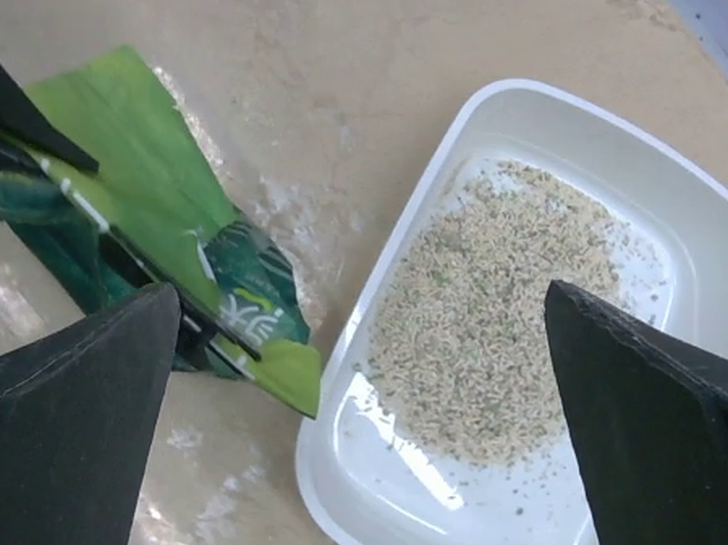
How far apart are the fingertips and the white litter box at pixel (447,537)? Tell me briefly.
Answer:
The white litter box at pixel (447,537) is located 38.7 centimetres from the end effector's fingertips.
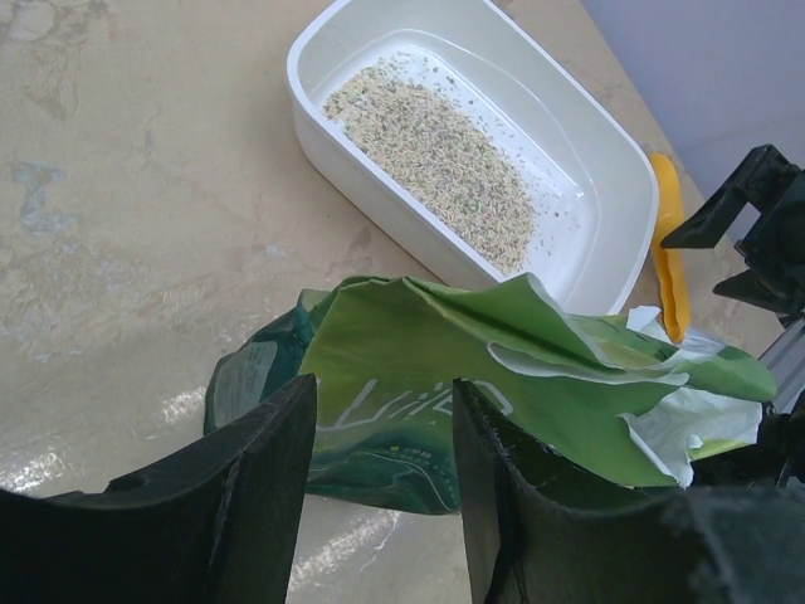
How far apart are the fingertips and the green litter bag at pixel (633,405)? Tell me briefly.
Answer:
The green litter bag at pixel (633,405) is located 8.4 centimetres from the end effector's fingertips.
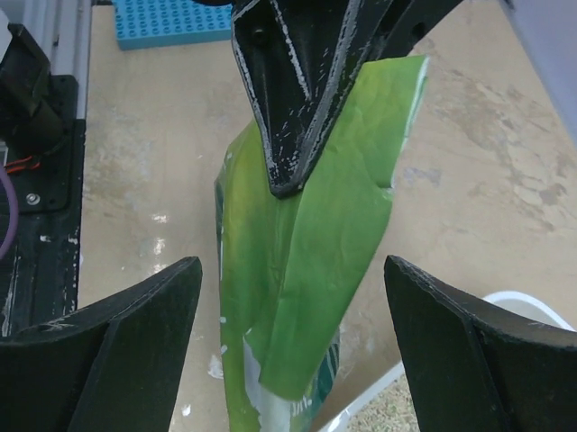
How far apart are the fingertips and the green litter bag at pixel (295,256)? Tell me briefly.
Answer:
The green litter bag at pixel (295,256) is located 2.6 centimetres from the end effector's fingertips.
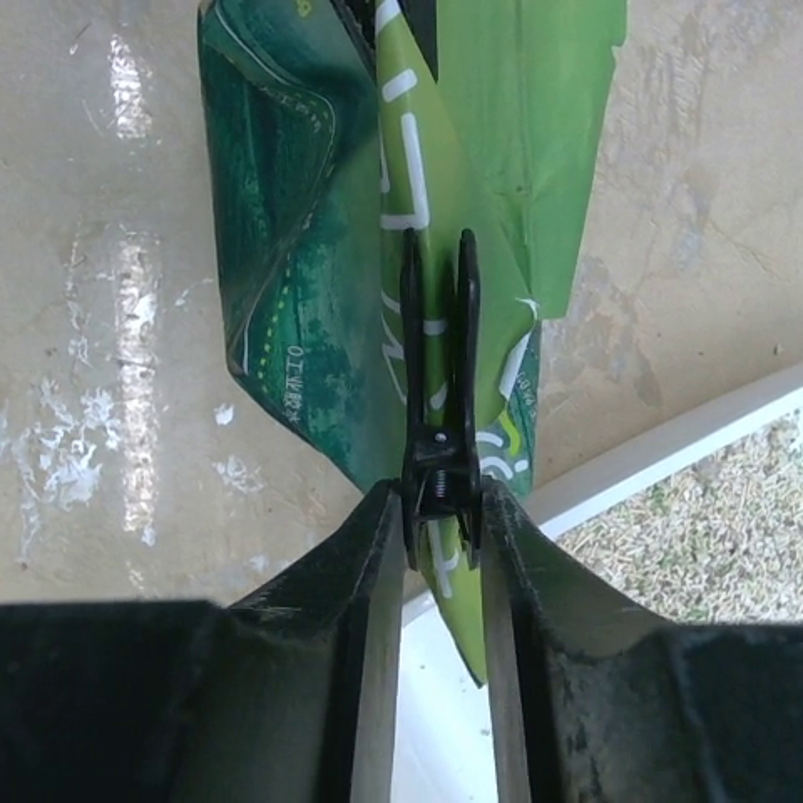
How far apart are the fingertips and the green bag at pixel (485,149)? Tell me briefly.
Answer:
The green bag at pixel (485,149) is located 9.6 centimetres from the end effector's fingertips.
